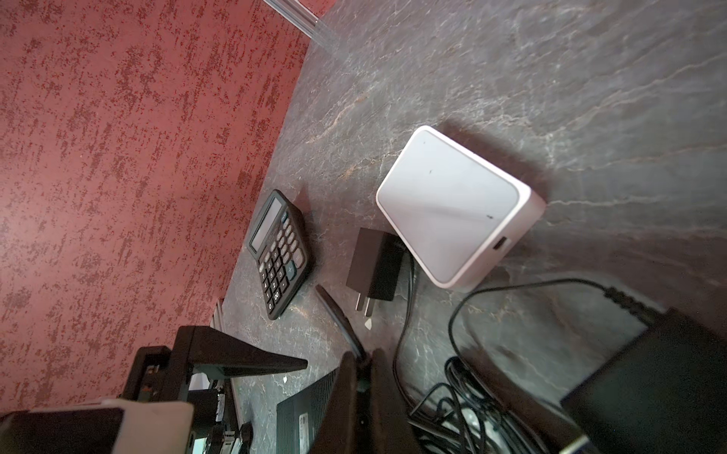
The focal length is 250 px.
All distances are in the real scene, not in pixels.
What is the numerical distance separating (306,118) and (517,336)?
0.477 m

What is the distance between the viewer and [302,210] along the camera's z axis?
39.8 cm

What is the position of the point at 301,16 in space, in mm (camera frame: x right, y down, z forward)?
(-147, -485, 651)

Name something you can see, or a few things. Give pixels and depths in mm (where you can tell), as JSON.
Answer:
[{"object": "red textured wall", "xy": [117, 157], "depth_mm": 533}, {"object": "thin dark cord", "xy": [334, 314]}]

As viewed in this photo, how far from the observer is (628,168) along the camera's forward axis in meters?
0.115

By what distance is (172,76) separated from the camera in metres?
0.556

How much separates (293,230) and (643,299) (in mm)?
322

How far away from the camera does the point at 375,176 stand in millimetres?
268

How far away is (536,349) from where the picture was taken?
0.124m

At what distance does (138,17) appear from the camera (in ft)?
1.679

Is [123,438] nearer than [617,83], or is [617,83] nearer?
[123,438]

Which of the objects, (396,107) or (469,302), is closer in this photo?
(469,302)

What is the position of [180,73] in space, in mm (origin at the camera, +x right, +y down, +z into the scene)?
(-393, -303, 562)

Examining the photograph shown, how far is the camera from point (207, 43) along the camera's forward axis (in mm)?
578

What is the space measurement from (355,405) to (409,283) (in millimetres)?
129

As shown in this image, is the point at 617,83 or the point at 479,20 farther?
the point at 479,20

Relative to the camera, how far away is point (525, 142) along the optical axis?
0.154 m

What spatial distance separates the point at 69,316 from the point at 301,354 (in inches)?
23.59
